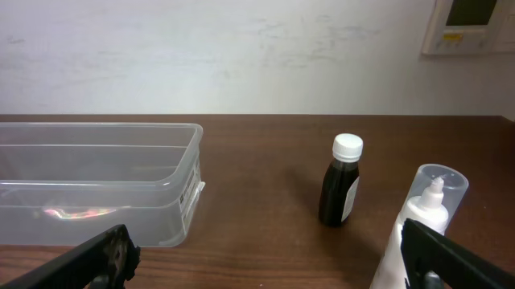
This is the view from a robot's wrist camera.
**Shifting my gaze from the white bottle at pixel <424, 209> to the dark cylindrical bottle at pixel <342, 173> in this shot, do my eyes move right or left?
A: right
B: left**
B: left

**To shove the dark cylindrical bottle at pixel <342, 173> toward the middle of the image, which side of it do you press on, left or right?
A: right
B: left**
A: right

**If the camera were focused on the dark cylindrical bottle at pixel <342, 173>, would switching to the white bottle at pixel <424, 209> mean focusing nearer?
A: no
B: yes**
B: yes

